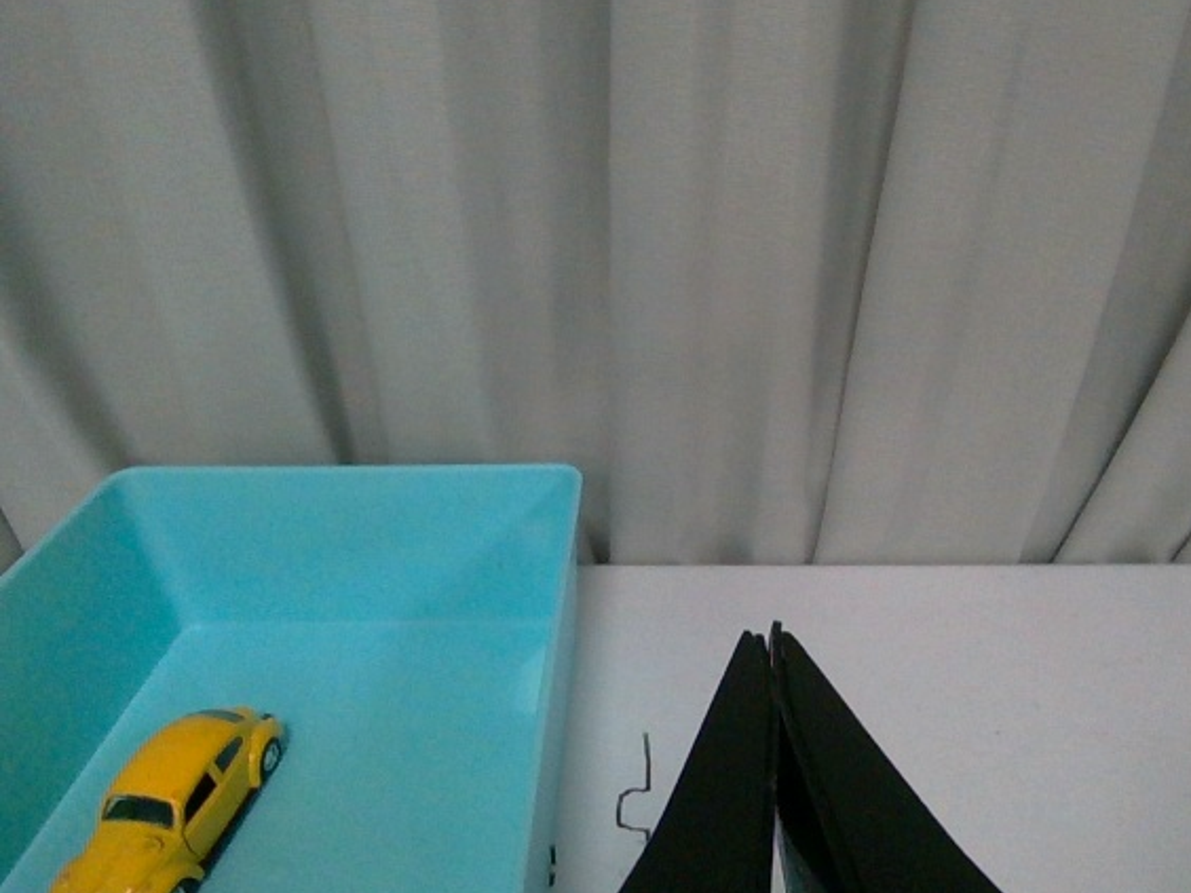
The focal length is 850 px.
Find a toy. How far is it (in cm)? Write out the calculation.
Pixel: (123, 891)
Edges: (108, 789), (212, 854)
Size in pixels = √((212 − 108)² + (854 − 789)²) = 123 px
Physical size ≈ 4.9 cm
Depth = focal length × physical size ÷ size in pixels = 850 × 4.9 ÷ 123 = 33.9 cm
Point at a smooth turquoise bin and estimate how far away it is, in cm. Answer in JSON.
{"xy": [387, 606], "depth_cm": 47.6}
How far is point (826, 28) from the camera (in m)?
0.35
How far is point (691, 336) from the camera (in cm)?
42.6
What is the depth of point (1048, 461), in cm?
48.2
